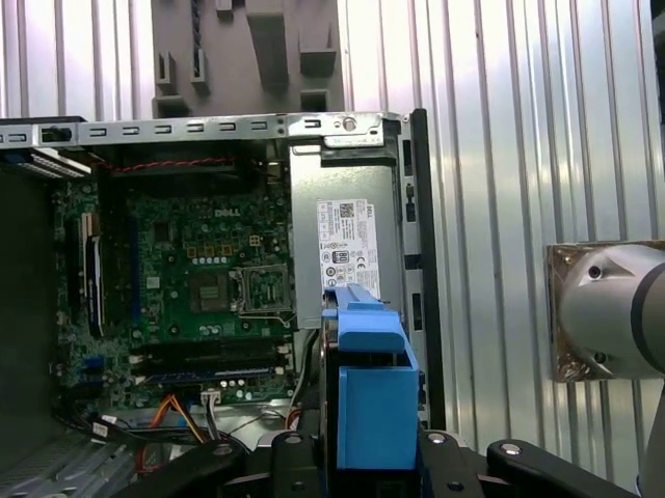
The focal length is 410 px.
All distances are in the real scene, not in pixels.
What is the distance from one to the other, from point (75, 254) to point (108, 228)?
8.5 cm

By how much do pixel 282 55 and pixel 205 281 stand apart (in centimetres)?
24.0

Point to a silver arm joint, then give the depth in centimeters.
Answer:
(613, 310), 40.2 centimeters

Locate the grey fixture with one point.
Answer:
[250, 53]

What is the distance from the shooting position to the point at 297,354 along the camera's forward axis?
0.443 m

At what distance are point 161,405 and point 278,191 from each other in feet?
0.800

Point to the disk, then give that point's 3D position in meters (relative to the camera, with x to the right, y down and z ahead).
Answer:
(370,384), at (0.010, 0.034, 0.107)

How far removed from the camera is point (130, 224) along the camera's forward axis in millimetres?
421

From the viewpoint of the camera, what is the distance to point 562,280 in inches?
18.49

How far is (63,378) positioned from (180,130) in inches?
12.03

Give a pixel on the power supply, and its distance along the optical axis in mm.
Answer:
(349, 228), 305 mm

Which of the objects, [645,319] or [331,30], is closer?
[645,319]

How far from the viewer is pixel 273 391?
0.438 meters

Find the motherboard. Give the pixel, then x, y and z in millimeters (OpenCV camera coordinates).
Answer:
[197, 281], at (-139, 29, 434)

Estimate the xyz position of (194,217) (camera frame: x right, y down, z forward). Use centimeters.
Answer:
(-14.4, -3.9, 43.8)

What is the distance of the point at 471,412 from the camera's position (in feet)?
1.543

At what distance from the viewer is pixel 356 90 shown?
474 millimetres

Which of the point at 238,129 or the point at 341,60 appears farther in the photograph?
the point at 341,60

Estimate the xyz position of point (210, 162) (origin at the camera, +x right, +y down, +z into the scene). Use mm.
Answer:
(-87, -67, 300)

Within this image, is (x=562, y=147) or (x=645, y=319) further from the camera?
(x=562, y=147)

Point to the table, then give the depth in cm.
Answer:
[498,156], 48.1 cm

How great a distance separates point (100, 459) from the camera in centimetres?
35.2

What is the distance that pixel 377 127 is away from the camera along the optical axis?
0.972ft
